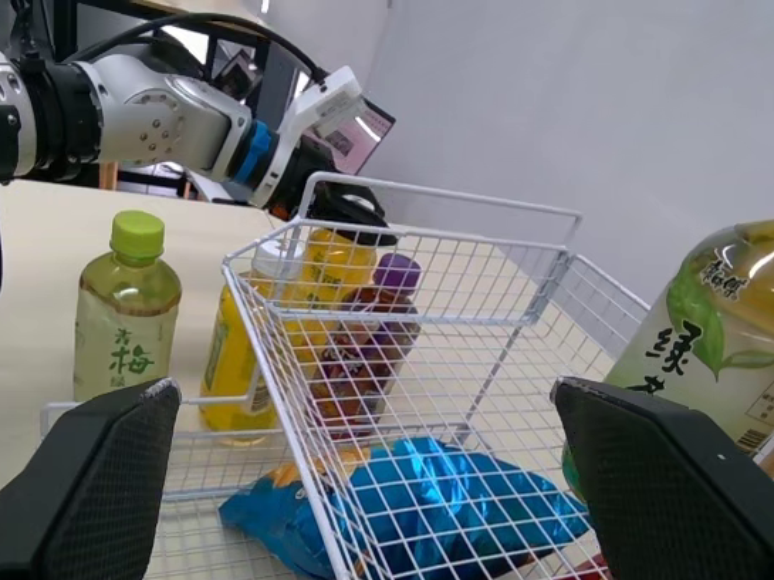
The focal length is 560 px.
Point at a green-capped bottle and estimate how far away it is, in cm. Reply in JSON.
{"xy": [131, 290], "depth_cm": 31.5}
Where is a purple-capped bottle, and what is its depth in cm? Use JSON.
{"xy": [364, 351], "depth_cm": 37.7}
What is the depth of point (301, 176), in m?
0.39
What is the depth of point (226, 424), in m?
0.38
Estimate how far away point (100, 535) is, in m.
0.07
